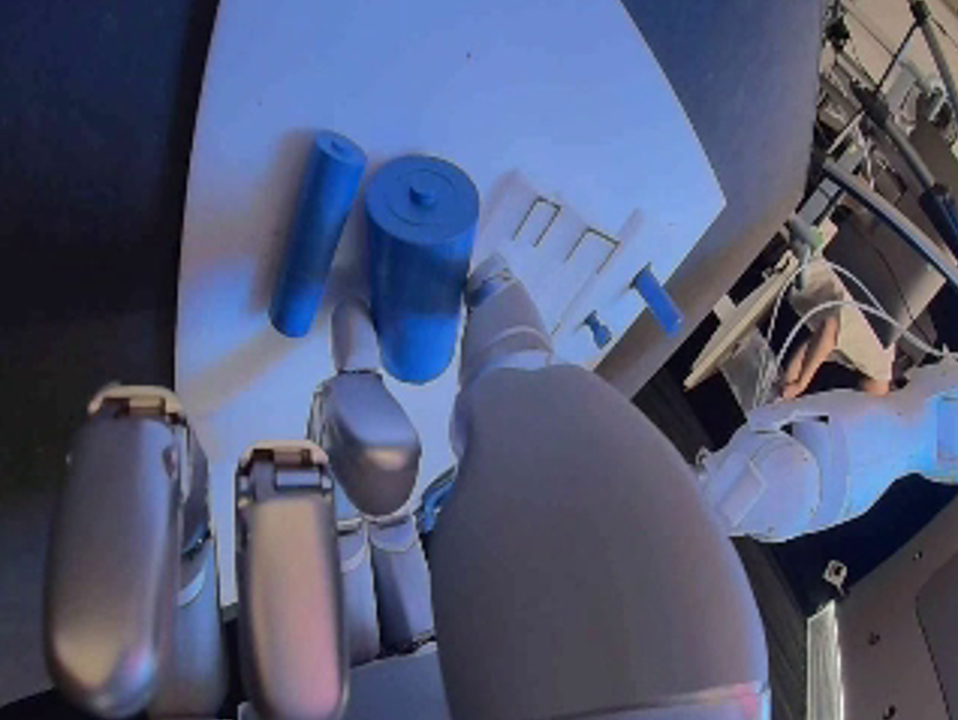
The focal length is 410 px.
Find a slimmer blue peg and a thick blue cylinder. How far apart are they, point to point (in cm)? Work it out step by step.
Slimmer blue peg: pixel (320, 233), depth ≈ 9.9 cm
Thick blue cylinder: pixel (417, 263), depth ≈ 11.1 cm
Gap across the image ≈ 2.5 cm
Depth gap = 11.1 - 9.9 = 1.2 cm
Straight-line distance = √(gap across the image² + depth gap²) = √(2.5² + 1.2²) = 2.8 cm
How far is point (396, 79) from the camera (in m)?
0.094
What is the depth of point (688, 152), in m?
0.202
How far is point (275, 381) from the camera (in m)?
0.151
